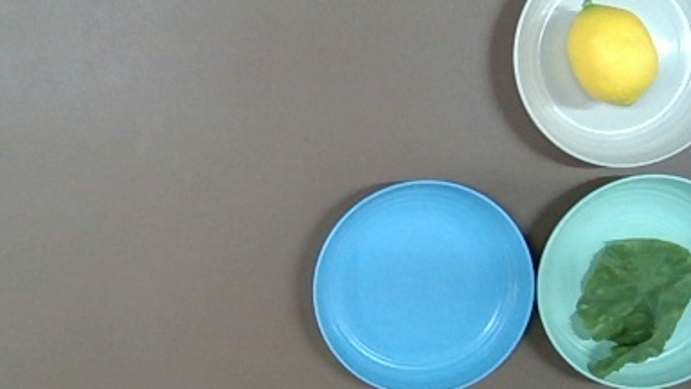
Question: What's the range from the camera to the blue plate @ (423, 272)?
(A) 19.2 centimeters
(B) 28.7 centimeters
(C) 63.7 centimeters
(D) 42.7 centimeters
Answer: C

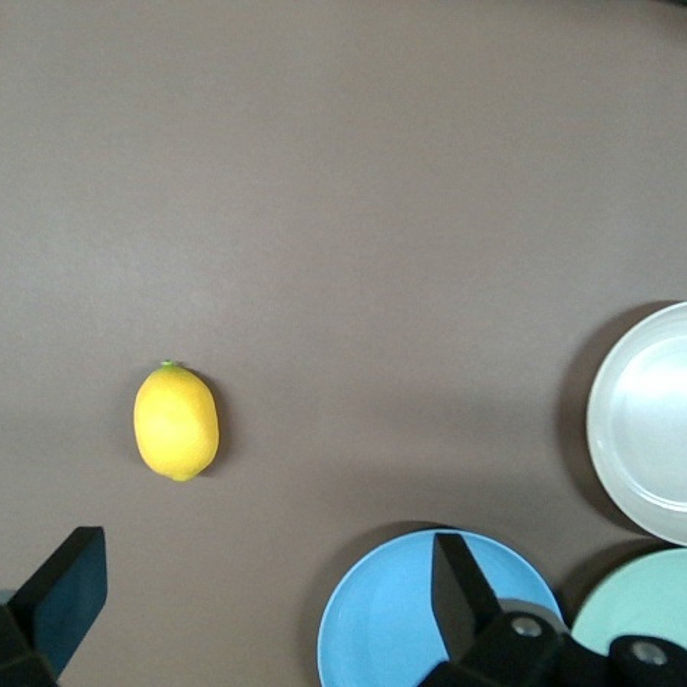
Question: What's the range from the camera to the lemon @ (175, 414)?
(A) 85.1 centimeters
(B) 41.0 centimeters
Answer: B

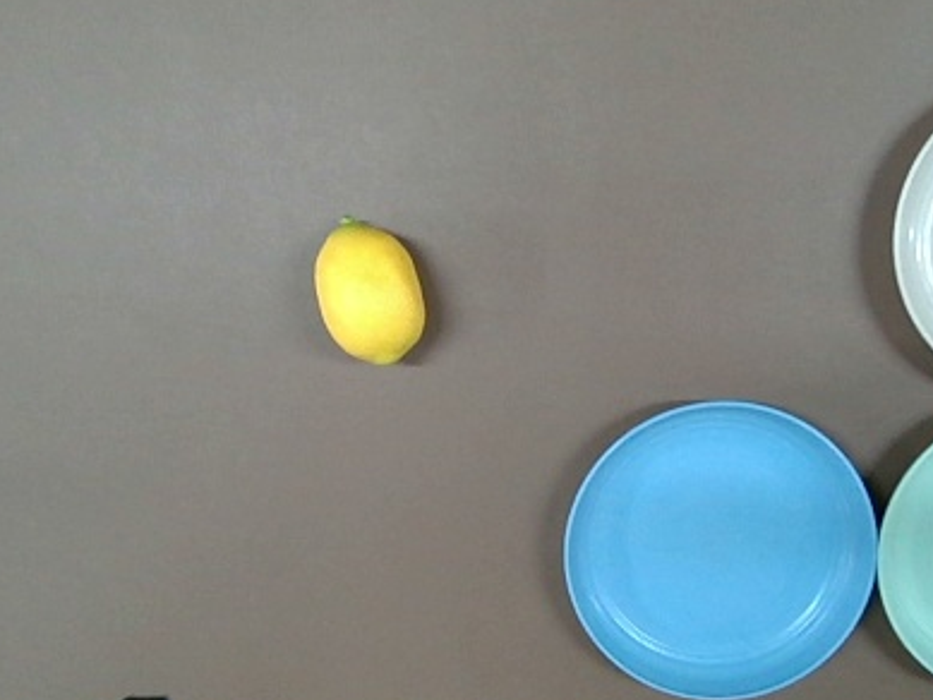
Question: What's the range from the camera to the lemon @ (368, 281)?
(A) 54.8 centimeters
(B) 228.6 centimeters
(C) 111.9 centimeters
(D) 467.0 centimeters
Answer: A

